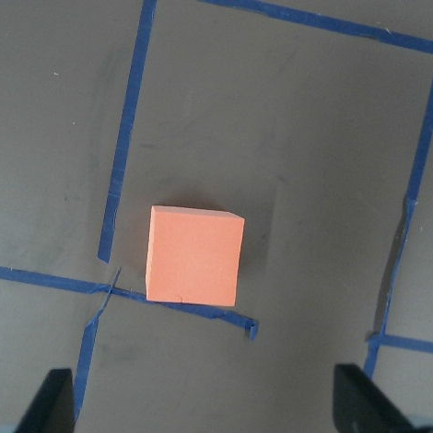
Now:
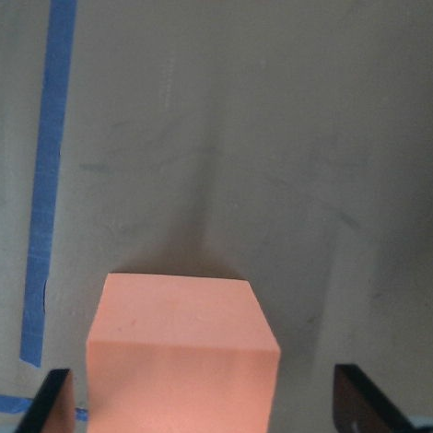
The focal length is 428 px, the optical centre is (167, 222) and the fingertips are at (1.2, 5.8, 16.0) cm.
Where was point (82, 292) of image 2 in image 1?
[136, 217]
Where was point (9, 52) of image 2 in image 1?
[108, 85]
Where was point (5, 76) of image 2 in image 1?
[105, 96]
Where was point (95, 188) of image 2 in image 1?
[147, 157]
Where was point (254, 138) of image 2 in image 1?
[232, 133]
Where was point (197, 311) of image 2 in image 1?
[204, 214]
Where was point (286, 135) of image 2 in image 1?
[248, 132]
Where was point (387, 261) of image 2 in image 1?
[304, 203]
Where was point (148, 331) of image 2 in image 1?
[182, 213]
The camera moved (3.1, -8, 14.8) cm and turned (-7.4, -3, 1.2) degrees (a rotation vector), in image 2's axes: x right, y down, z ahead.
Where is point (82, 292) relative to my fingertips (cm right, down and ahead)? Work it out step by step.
Same point in image 1: (136, 217)
Lens distortion: small
With the camera's turn undone = (136, 217) rotated by (7.4, 3, -1.2) degrees = (158, 162)
Shift in y = 162 - 292 = -130 px
Pixels from centre = 162 - 222 = -60 px
Depth = (focal length · move down - pixels from centre · move ahead) / shift = (428 · (-8) - (-60) · 14.8) / (-130) = (-3424 - (-888)) / (-130) = -2536 / (-130) = 19.5 cm
Right of the camera = (x - centre x) · depth / focal length = (82 - 167) · 19.5 / 428 = -3.9 cm
Down from the camera = (y - centre y) · depth / focal length = (292 - 222) · 19.5 / 428 = 3.2 cm
Offset = (right, down, depth) - fingertips = (-3.9, 3.2, 19.5) - (1.2, 5.8, 16.0) = (-5.1, -2.6, 3.5) cm
Would the fingertips close on that exact spot? no
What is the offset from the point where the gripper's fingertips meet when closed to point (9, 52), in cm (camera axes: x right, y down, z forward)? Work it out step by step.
Same point in image 1: (108, 85)
Lens distortion: small
With the camera's turn undone = (108, 85) rotated by (7.4, 3, -1.2) degrees = (125, 23)
Shift in x = 125 - 9 = 116 px
Pixels from centre = 125 - 167 = -42 px
Depth = (focal length · move right - pixels from centre · move ahead) / shift = (428 · 3.1 - (-42) · 14.8) / 116 = (1326.8 - (-621.6)) / 116 = 1948.4 / 116 = 16.8 cm
Right of the camera = (x - centre x) · depth / focal length = (9 - 167) · 16.8 / 428 = -6.2 cm
Down from the camera = (y - centre y) · depth / focal length = (52 - 222) · 16.8 / 428 = -6.7 cm
Offset = (right, down, depth) - fingertips = (-6.2, -6.7, 16.8) - (1.2, 5.8, 16.0) = (-7.4, -12.5, 0.8) cm
Would the fingertips close on that exact spot? no
